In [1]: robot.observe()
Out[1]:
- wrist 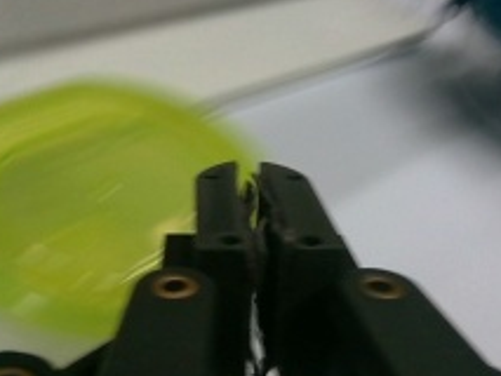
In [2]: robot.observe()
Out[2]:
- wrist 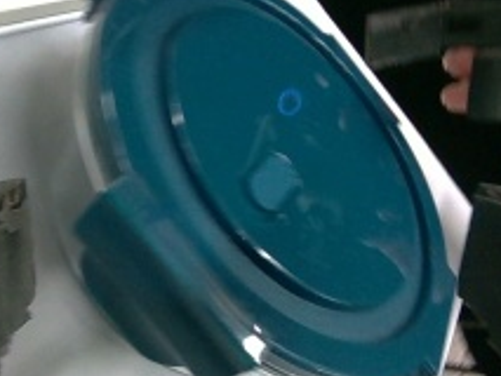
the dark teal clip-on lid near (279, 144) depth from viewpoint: 15 cm
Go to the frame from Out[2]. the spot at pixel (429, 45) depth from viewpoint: 26 cm
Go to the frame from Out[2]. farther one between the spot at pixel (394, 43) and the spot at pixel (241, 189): The spot at pixel (394, 43)
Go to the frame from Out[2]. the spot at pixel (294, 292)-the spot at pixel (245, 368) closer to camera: The spot at pixel (245, 368)
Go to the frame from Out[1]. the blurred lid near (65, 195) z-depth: 16 cm
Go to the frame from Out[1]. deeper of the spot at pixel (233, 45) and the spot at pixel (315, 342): The spot at pixel (233, 45)
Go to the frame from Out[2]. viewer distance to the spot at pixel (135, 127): 12 cm
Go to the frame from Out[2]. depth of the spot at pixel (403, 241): 18 cm
